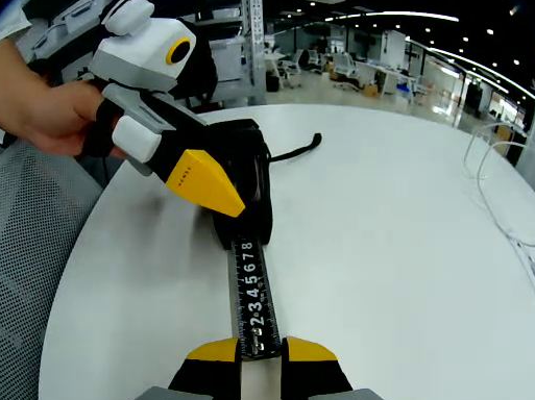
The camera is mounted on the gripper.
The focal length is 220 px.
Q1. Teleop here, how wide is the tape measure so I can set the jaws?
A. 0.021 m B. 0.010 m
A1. A

